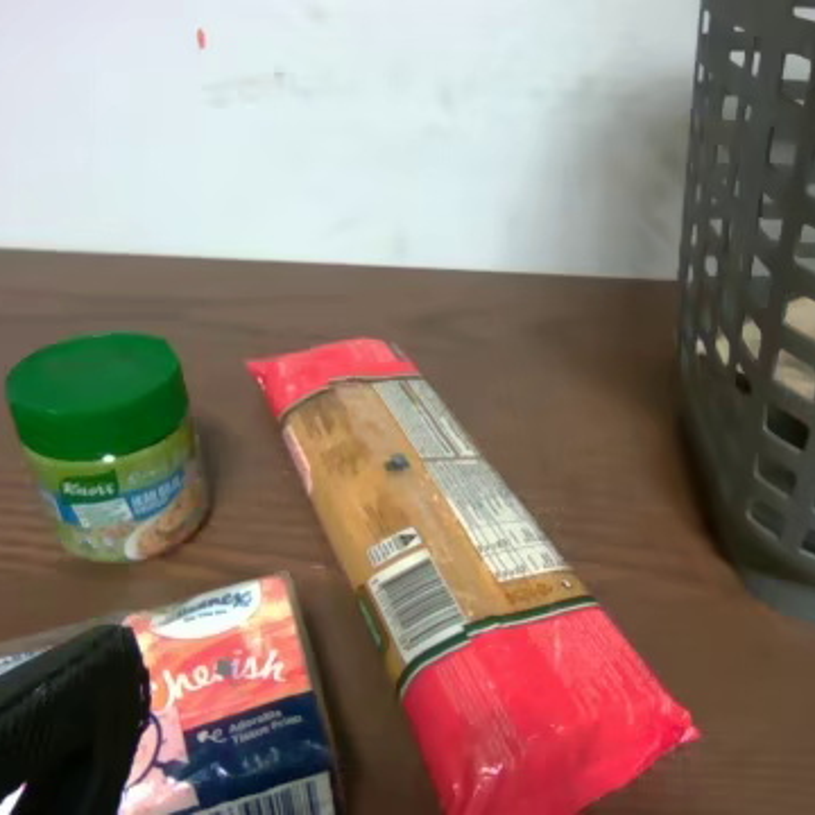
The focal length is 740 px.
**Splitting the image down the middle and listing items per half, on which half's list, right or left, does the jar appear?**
left

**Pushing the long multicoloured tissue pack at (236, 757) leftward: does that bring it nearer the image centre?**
no

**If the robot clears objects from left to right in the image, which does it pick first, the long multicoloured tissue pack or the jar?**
the jar

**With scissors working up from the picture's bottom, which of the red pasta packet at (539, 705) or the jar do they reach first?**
the red pasta packet

